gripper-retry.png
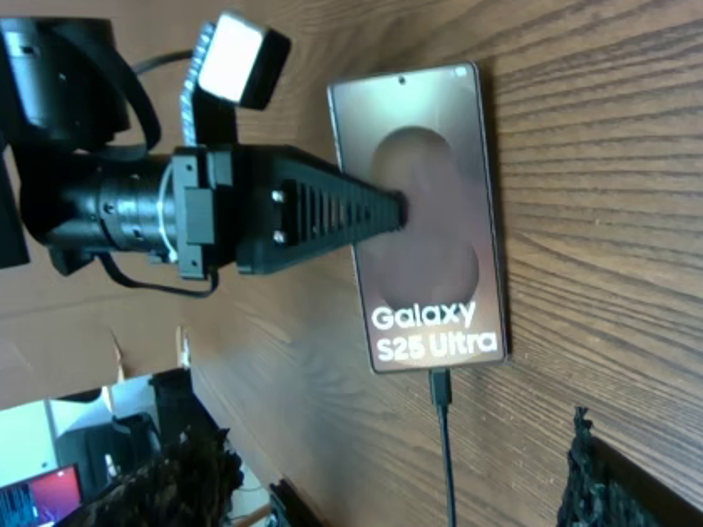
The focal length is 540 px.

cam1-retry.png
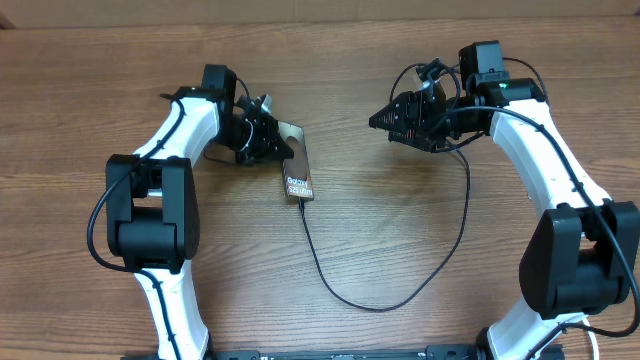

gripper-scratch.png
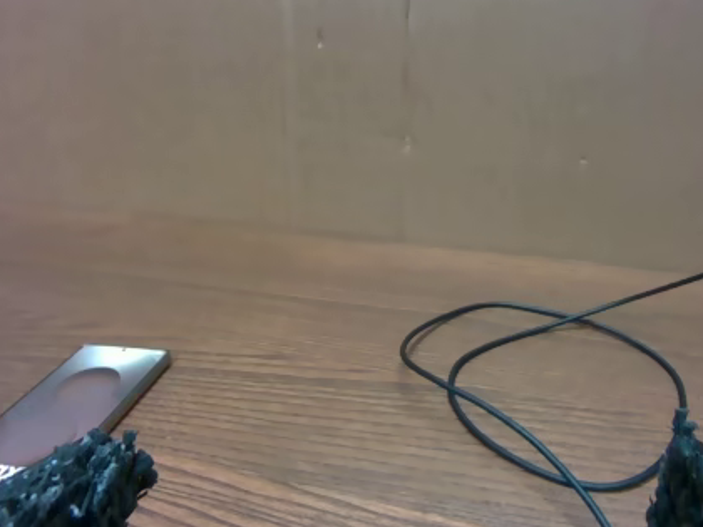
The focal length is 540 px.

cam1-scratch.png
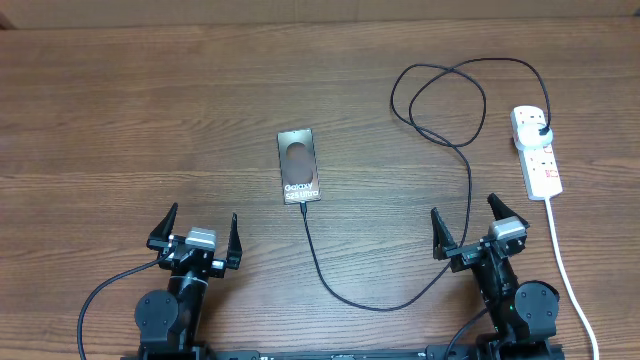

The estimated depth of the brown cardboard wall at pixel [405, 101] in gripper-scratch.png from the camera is 59.3 cm.
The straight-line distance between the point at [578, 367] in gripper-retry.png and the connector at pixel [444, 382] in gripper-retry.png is 8.7 cm.
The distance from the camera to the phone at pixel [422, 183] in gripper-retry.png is 28.8 cm.
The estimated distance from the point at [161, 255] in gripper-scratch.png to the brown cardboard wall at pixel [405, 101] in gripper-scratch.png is 32.8 cm.
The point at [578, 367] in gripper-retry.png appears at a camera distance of 26.0 cm.
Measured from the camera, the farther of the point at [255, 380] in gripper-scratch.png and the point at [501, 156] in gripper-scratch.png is the point at [501, 156] in gripper-scratch.png.
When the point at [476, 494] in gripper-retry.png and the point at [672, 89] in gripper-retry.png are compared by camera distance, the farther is the point at [476, 494] in gripper-retry.png.
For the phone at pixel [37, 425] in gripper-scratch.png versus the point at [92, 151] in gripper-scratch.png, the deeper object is the point at [92, 151] in gripper-scratch.png.
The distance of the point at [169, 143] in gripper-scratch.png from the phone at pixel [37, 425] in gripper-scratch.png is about 42.8 cm.
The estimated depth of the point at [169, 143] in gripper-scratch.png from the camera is 71.4 cm.
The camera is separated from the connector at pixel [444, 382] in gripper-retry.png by 32.4 cm.
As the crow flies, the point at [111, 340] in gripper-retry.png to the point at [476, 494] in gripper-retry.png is 77.0 cm.
